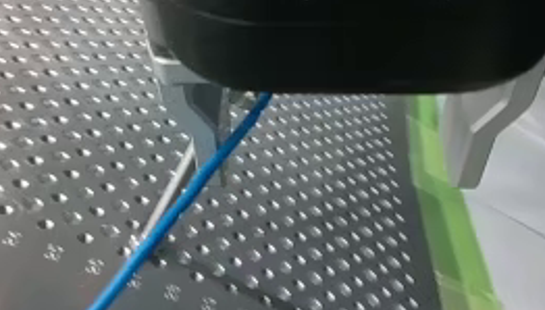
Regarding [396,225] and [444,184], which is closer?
[396,225]

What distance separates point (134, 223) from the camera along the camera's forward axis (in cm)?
34.4

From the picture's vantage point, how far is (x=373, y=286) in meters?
0.392

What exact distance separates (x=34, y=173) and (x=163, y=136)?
0.093 m

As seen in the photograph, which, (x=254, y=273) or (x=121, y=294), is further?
(x=254, y=273)

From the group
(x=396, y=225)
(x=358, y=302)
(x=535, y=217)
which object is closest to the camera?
(x=358, y=302)

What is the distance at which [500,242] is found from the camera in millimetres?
506

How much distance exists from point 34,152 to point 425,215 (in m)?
0.283

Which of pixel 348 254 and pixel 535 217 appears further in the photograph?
pixel 535 217

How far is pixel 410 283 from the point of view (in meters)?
0.411

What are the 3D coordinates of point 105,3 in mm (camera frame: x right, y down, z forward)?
(-131, -119, 497)

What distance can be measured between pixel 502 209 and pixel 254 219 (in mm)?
266

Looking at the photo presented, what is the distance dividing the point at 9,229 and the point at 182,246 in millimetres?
87

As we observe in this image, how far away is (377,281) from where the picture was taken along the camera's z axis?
0.398m

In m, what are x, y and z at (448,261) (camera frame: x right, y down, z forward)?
(0.125, 0.076, 0.450)

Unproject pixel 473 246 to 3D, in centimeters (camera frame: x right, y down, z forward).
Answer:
(15.3, 7.0, 47.9)

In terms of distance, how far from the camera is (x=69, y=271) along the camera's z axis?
30.2 cm

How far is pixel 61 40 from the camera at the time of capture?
0.435 m

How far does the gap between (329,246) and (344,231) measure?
0.069 ft

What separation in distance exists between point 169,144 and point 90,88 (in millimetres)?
63

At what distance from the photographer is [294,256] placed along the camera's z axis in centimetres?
38.2

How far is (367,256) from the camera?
411 millimetres

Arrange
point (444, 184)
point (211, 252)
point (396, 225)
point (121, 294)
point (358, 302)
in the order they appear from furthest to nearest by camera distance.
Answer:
point (444, 184)
point (396, 225)
point (358, 302)
point (211, 252)
point (121, 294)
